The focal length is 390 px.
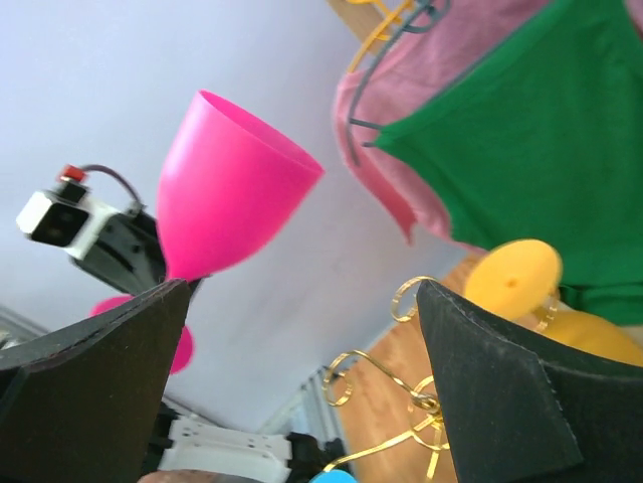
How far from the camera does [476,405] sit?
3.82 inches

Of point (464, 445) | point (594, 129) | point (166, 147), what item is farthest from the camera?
point (166, 147)

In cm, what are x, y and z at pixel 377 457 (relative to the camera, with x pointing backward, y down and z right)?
(-70.0, 39.3, 10.6)

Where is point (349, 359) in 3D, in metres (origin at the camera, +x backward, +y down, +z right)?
(-0.974, 0.300, 0.076)

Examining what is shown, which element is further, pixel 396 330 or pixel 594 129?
pixel 396 330

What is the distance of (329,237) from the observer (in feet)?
2.82

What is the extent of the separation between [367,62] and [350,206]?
333mm

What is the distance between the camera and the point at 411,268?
92.4cm

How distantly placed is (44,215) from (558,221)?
0.61 metres

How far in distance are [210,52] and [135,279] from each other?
1.638 ft

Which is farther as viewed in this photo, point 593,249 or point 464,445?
point 593,249

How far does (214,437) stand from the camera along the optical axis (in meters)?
0.60

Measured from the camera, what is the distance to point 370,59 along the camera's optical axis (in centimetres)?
56.2

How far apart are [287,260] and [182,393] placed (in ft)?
1.40

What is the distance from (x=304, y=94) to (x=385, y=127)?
0.28 m

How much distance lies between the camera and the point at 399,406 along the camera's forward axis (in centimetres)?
73.6

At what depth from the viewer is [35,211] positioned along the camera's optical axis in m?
0.34

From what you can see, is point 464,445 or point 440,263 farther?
point 440,263

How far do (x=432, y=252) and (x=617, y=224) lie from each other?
420 millimetres

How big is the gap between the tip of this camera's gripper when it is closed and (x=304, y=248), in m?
0.71

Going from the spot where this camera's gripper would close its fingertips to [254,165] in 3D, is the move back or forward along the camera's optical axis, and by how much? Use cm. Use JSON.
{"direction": "forward", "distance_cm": 5.5}

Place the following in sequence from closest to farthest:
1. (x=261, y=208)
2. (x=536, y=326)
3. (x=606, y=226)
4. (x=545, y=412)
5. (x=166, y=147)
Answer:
1. (x=545, y=412)
2. (x=261, y=208)
3. (x=536, y=326)
4. (x=606, y=226)
5. (x=166, y=147)

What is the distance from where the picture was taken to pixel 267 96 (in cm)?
72.9

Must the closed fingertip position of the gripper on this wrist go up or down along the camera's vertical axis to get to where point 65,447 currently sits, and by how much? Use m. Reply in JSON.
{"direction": "down", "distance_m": 0.023}

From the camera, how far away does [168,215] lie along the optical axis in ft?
0.74

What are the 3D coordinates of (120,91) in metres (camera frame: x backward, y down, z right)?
(-0.682, -0.260, -0.350)

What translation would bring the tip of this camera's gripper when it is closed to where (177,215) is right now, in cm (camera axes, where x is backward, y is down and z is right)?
(-7.3, -3.3, -7.4)
